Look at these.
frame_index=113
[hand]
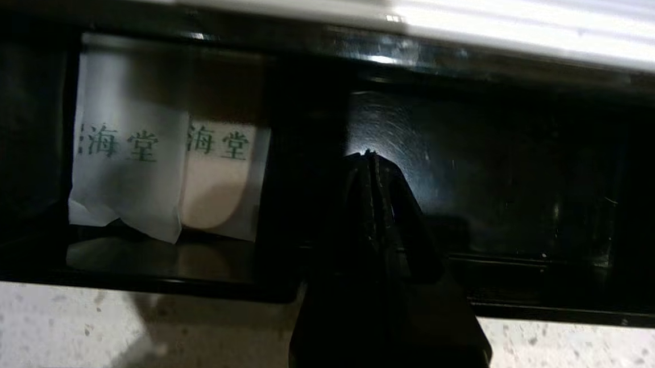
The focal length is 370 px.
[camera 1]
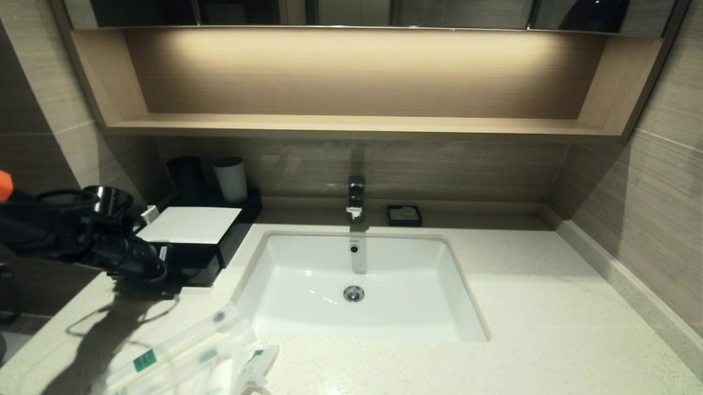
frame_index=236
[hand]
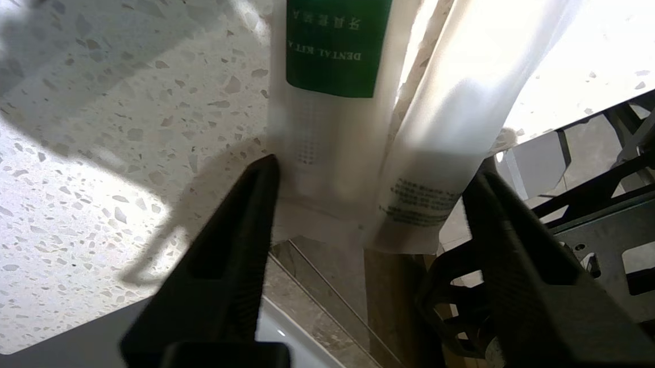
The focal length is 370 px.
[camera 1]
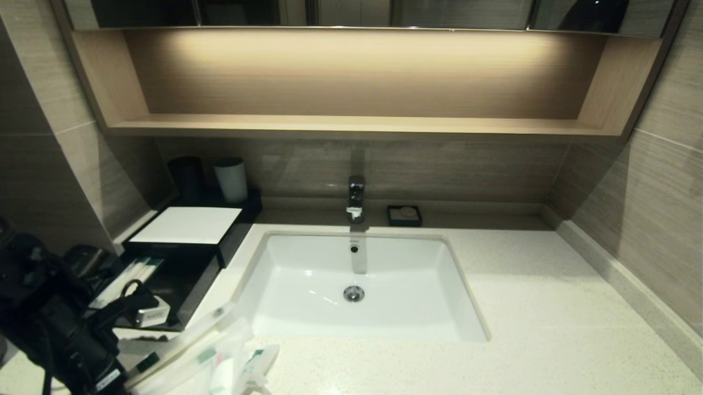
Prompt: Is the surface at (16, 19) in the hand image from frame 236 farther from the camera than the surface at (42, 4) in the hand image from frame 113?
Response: yes

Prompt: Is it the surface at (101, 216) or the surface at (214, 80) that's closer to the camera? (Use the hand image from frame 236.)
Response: surface at (214, 80)

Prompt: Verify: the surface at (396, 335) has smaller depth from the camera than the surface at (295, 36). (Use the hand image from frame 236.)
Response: no

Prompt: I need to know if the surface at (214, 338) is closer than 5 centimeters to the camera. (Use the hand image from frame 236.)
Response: no

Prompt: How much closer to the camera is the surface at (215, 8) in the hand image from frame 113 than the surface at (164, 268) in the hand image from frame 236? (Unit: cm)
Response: 9.3

